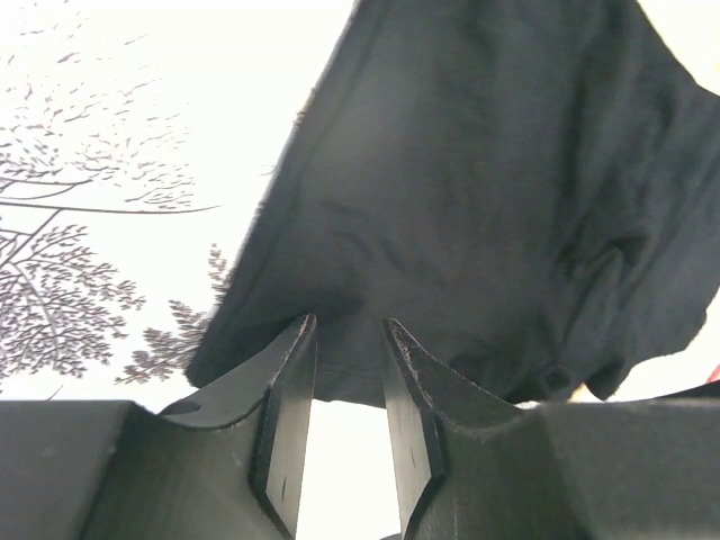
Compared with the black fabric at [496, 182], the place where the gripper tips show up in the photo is lower.
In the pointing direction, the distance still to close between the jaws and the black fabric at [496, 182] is 5 centimeters.
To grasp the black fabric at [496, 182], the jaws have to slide right.
